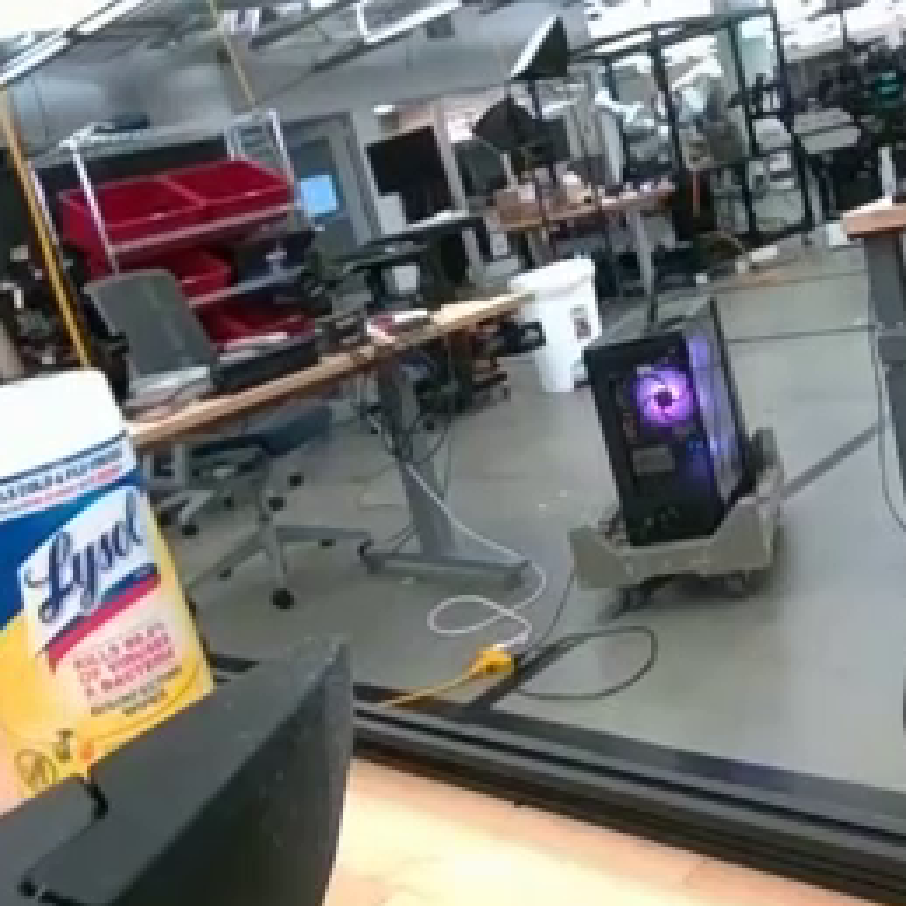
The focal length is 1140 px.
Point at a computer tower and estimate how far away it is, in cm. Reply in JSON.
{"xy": [662, 383], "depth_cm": 250.7}
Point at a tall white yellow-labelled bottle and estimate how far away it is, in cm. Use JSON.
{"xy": [8, 459], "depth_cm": 50.5}
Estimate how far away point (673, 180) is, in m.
4.793
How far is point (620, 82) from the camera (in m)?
4.804
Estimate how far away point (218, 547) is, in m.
3.890
